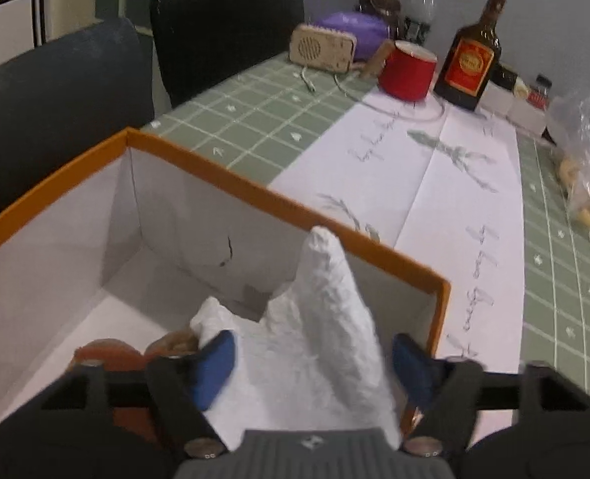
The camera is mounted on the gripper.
- sensor-to-crumpled white cloth @ (320,329) distance: 149mm
- the white printed paper sheet @ (445,175) to the orange-rimmed box @ (201,167) depth separation: 257mm
- viewer distance to the red cup @ (408,72): 571mm
- lens-to-dark bottle @ (470,57) distance: 594mm
- the surface at (44,146) rearward offset from the surface at (463,404): 259mm
- farthest of the small speaker @ (323,45) and the surface at (354,148): The small speaker @ (323,45)
- range the white printed paper sheet @ (445,175) to the surface at (259,266): 337mm
